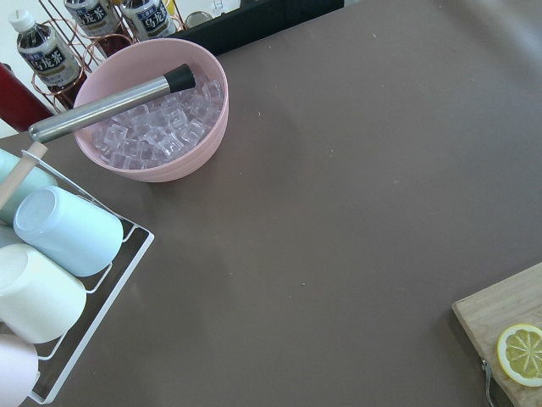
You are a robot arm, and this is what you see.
[request] What's the distance between the point at <354, 102> and the point at <147, 90>? [cm]
[reply] 28.3
[request] Find the distance between the point at <328, 276> and the point at <145, 234>. [cm]
[reply] 24.4
[request] Not the pixel distance, the real one: how far is the point at <323, 376> from the point at <276, 175>? [cm]
[reply] 25.5
[request] Where along the depth axis is the point at <145, 234>, counting from the camera? [cm]
[reply] 52.0
[request] checking depth order, the point at <328, 276> or the point at <354, 102> nearer the camera?
[reply] point at <328, 276>
[request] Compare the point at <323, 376> with the point at <276, 175>: which one is closer to the camera?
[reply] point at <323, 376>
[request] Check whether the point at <272, 41> lies at a greater depth than the point at <147, 90>.
[reply] yes
